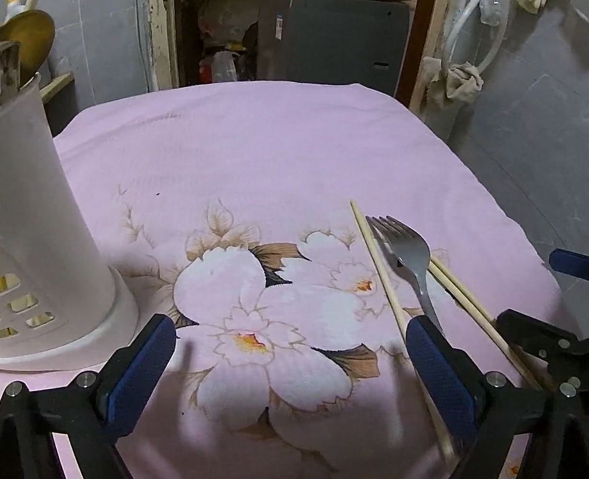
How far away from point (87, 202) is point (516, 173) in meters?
0.845

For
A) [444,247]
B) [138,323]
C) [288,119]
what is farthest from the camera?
[288,119]

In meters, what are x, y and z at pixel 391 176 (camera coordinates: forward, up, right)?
(0.247, 0.056, 0.086)

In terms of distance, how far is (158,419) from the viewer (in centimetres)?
10.6

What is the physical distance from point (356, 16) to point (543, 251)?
3.156ft

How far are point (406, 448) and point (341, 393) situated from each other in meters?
0.043

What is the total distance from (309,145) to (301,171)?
41 mm

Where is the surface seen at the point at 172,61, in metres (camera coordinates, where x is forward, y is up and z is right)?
(0.555, 0.417, -0.285)

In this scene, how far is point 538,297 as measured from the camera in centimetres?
16.9

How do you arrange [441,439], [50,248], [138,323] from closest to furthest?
[50,248]
[441,439]
[138,323]

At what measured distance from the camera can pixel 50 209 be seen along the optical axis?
2.90 inches

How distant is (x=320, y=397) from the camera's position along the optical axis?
120mm

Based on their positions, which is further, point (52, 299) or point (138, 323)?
point (138, 323)

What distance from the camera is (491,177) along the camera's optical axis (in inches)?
26.78

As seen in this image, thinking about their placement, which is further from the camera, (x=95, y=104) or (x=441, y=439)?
(x=95, y=104)

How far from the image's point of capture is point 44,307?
0.277 ft

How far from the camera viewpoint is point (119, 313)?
0.416 ft

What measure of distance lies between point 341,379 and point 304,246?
0.085 meters

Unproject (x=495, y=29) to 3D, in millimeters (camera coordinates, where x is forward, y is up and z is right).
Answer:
(454, 513, 499)

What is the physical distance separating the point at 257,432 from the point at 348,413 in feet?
0.134

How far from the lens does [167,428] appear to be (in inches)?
4.06

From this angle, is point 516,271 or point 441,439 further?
point 516,271

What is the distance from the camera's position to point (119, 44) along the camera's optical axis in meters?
0.459
